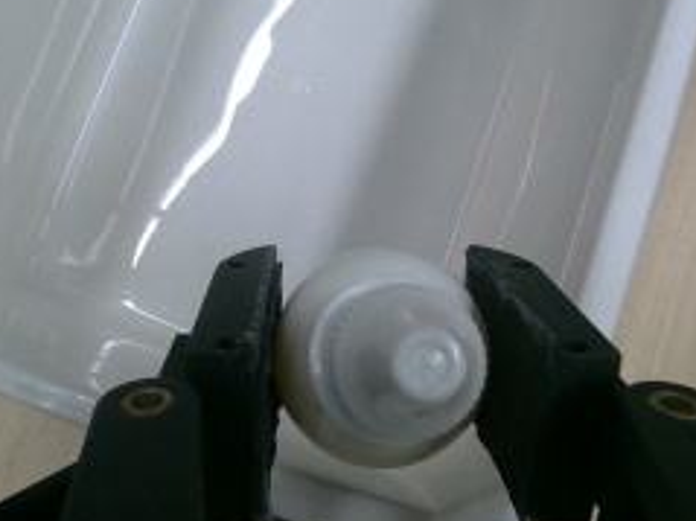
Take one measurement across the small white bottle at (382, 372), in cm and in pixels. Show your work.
Actual size ~ 3.1 cm
Endpoints: (382, 248), (382, 467)
Size in pixels = 467 - 248 = 219 px
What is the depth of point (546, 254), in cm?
23.6
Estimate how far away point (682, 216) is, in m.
0.238
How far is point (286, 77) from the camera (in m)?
0.250
